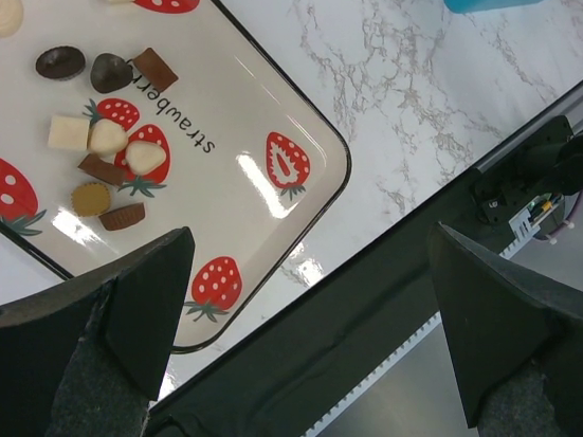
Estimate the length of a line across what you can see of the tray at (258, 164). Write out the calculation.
Physical size ~ 26.6 cm
Edges: (8, 233), (225, 10)
Size in the image = sqrt((225 - 8)**2 + (233 - 10)**2) = 311 px
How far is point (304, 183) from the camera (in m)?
0.428
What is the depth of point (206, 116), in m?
0.391
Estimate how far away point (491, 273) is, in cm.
9.7
